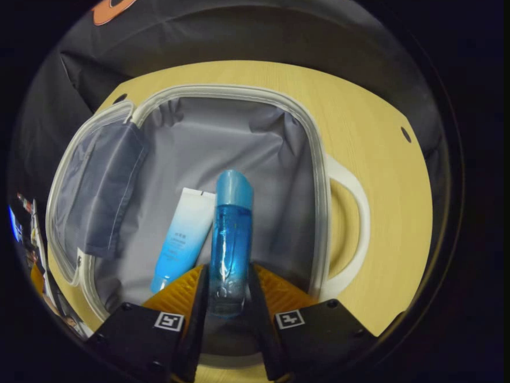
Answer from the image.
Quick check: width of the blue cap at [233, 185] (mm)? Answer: 38 mm
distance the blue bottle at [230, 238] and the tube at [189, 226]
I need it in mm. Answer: 58 mm
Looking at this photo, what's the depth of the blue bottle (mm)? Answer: 156 mm
